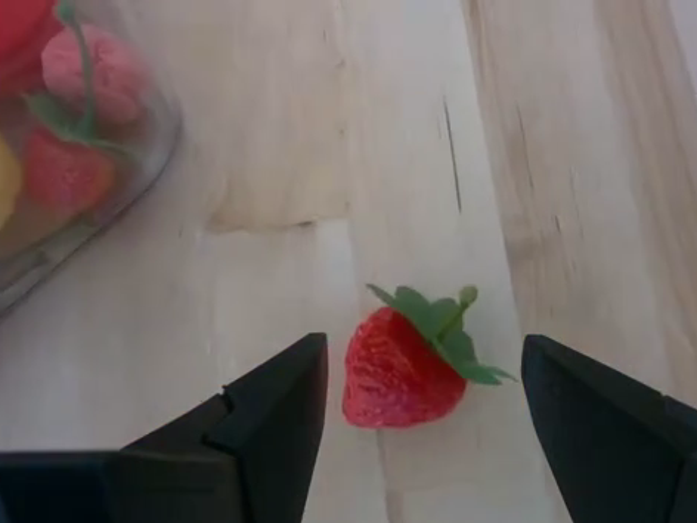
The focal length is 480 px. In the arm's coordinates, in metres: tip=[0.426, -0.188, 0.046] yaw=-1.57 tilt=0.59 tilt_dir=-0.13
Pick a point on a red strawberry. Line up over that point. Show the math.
Red strawberry: at (70, 169)
Spot straight below the gripper: (422, 356)
Offset right in the picture ≈ -0.091 m
Offset up in the picture ≈ 0.047 m
Picture right, in the arm's axes = (cos(yaw), sin(yaw)) = (cos(-1.57), sin(-1.57)) = (0.001, -1.000)
Picture up, in the arm's axes = (-sin(yaw), cos(yaw)) = (1.000, 0.001)
Move = offset right × picture right + offset up × picture up = -0.091 × (0.001, -1.000) + 0.047 × (1.000, 0.001) = (0.047, 0.091) m
Goal = tip + move = (0.426, -0.188) + (0.047, 0.091) = (0.473, -0.097) m
Length of the move = √(0.047² + 0.091²) = 0.102 m
Lined up before the move (within 0.02 m)? 0.102 ≥ 0.02, so no
